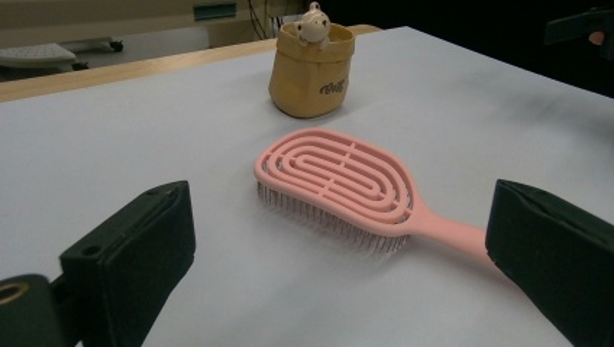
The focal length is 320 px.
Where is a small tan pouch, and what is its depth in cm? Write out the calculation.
Position in the image: (312, 68)
Edges: (276, 54), (350, 67)
Size in the image = √((350 - 276)² + (67 - 54)²) = 75 px
Physical size ≈ 7.5 cm
Distance from the camera = focal length × physical size / size in the image = 320 × 7.5 / 75 = 32.0 cm
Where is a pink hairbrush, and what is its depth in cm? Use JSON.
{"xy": [341, 188], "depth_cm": 20.2}
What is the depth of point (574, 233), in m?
0.066
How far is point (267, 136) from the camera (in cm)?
29.6
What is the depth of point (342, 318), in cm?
17.2
